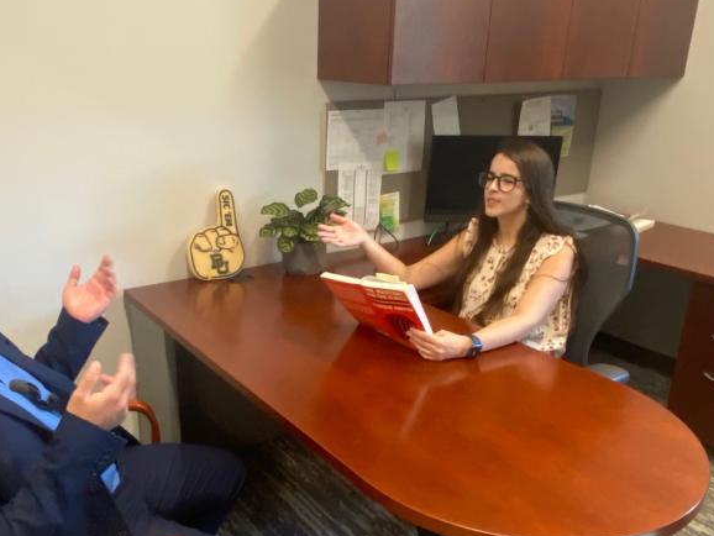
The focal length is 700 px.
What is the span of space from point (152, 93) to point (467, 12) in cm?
105

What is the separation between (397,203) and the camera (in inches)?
113

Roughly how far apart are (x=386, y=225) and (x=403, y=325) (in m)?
1.16

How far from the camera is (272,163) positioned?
2.49 m

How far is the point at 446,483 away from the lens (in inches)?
48.3

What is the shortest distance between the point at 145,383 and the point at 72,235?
581 millimetres

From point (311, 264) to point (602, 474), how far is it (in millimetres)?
1365

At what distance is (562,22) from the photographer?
8.75 ft

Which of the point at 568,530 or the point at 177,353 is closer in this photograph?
the point at 568,530

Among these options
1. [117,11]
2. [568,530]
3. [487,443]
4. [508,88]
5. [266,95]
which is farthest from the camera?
[508,88]

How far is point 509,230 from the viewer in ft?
6.89

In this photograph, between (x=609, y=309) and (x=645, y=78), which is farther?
(x=645, y=78)

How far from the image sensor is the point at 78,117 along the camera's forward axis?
2.04 meters

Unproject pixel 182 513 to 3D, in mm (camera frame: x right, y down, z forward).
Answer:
(-429, 601, 1657)

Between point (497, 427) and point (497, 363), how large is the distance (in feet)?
1.06

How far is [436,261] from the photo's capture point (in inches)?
89.9

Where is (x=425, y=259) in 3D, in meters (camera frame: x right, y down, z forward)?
(0.22, -0.02, 2.29)

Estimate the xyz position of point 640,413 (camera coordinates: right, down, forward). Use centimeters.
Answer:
(60, 31, 150)

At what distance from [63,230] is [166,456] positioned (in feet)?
2.68

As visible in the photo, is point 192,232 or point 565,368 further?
point 192,232

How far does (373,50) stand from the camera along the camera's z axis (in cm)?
227

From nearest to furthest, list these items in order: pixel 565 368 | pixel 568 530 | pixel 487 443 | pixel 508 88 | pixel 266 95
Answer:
pixel 568 530
pixel 487 443
pixel 565 368
pixel 266 95
pixel 508 88

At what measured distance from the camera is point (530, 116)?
325 cm
